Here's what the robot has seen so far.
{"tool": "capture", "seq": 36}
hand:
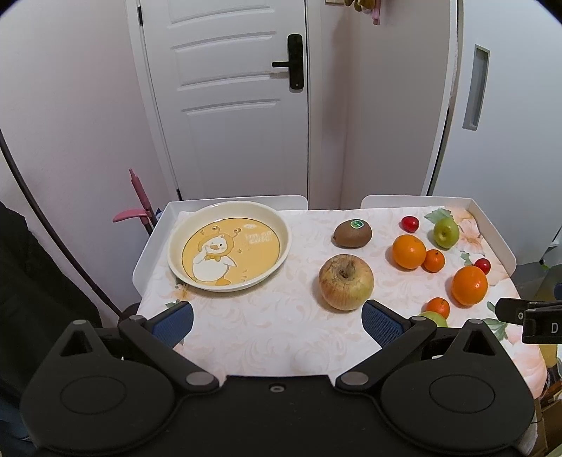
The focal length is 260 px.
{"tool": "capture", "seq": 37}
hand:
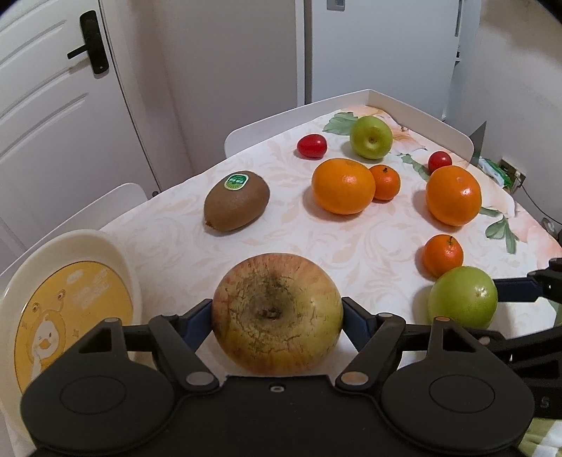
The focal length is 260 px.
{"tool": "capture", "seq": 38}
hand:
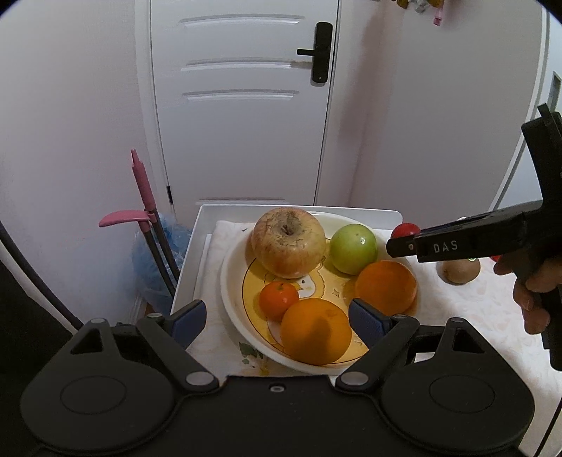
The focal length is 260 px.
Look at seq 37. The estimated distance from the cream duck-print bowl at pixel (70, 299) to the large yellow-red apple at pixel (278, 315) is 18.8 cm.
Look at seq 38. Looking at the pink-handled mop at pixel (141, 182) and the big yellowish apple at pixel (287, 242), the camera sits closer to the big yellowish apple.
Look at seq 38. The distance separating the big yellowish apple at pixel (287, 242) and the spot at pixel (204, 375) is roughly 17.1 cm.
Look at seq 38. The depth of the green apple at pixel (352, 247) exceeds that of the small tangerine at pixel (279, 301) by 3.4 cm.
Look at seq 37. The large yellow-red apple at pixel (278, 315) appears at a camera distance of 11.5 cm.
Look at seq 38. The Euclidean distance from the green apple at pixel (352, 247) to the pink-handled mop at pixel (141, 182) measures 34.6 cm.
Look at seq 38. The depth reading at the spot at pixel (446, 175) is 54.5 cm.
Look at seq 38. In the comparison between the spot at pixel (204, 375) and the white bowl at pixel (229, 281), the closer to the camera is the spot at pixel (204, 375).
